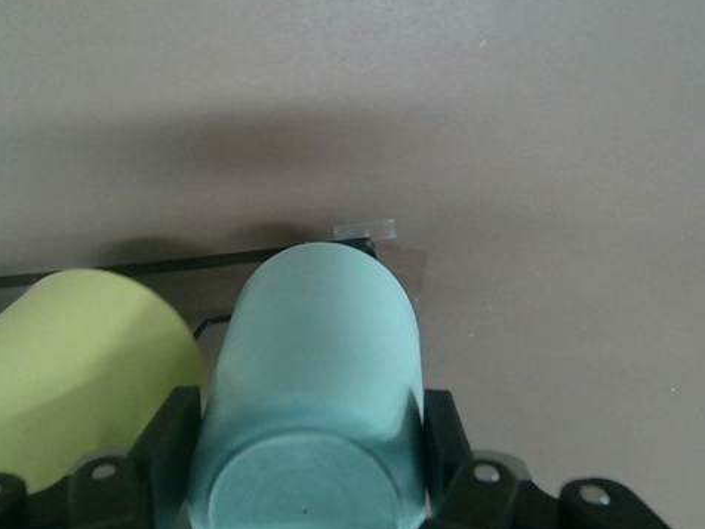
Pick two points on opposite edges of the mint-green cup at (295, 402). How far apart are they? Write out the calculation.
True span ≈ 5.5 cm
Edge pixels: (208, 402), (424, 402)
Apparent span = 424 - 208 = 216 px
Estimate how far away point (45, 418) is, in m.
0.15
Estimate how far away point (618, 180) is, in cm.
28.4
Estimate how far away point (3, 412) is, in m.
0.15
